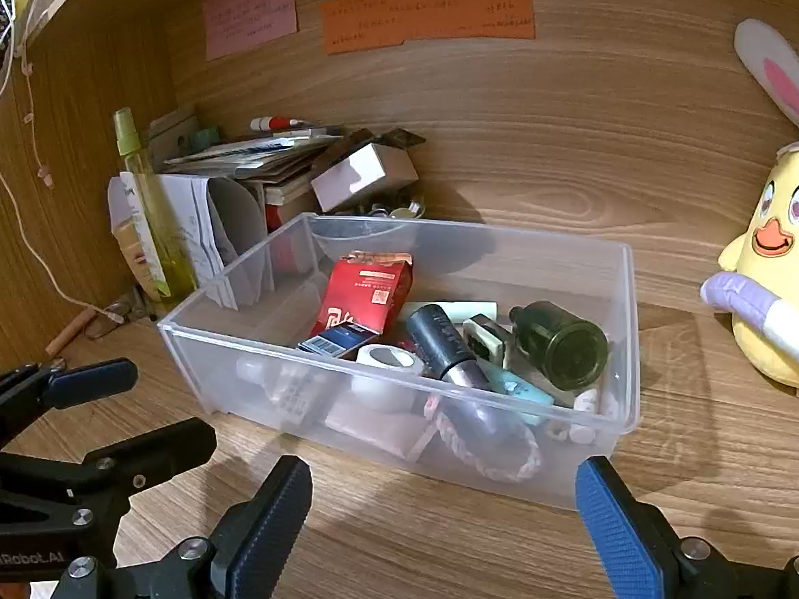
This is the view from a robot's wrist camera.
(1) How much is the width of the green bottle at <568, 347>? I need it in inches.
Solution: 1.4 in
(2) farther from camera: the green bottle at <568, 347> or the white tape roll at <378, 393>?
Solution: The green bottle
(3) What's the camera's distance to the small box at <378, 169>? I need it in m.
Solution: 0.327 m
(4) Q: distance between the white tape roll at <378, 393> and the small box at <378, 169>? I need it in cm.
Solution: 23.0 cm
